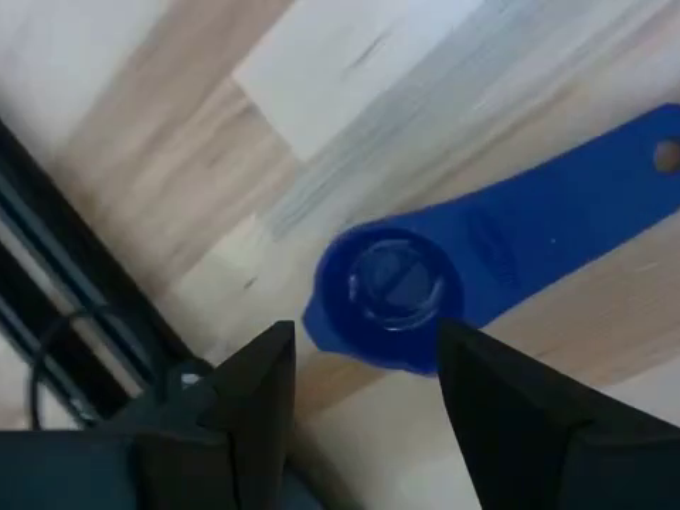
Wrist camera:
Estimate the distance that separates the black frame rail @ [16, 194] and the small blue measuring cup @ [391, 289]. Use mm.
roughly 174 millimetres

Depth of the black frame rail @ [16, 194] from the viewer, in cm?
roughly 20.1 centimetres

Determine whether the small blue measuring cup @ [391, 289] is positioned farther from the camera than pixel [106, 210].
no

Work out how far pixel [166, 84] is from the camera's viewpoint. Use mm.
roughly 182 millimetres

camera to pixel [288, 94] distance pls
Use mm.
roughly 169 millimetres

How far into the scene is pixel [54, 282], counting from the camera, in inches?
roughly 8.3 inches

